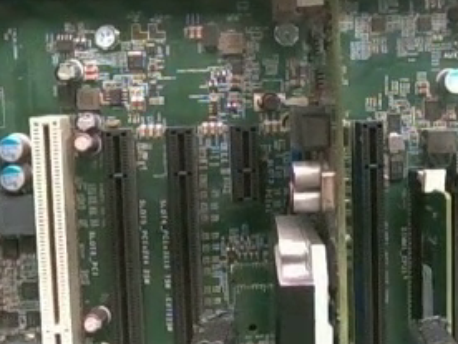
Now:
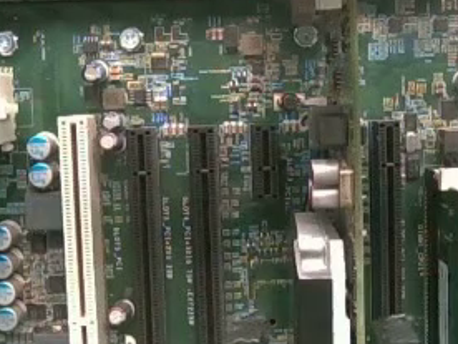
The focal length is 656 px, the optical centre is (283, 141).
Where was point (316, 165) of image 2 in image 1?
[297, 167]
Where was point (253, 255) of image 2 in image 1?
[233, 259]
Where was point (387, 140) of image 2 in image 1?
[370, 141]
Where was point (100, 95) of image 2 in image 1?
[74, 95]
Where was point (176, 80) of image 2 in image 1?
[153, 80]
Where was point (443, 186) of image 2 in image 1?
[427, 188]
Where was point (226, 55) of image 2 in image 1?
[205, 54]
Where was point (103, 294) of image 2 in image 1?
[78, 301]
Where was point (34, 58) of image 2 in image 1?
[5, 57]
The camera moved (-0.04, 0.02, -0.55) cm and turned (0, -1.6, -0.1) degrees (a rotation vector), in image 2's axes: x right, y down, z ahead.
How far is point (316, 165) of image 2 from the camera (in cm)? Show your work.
Match in image 1: (297, 167)
Lens distortion: small
Without the rotation = (297, 167) rotated by (0, 1.6, 0.1) degrees = (315, 167)
Parallax in y = 167 - 165 = 2 px, too small to triangulate
Estimated depth ≈ 16.6 cm
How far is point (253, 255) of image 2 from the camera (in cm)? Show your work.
Match in image 1: (233, 259)
Lens distortion: small
Without the rotation = (233, 259) rotated by (0, 1.6, 0.1) degrees = (251, 259)
Parallax in y = 259 - 255 = 4 px, too small to triangulate
Estimated depth ≈ 22.6 cm
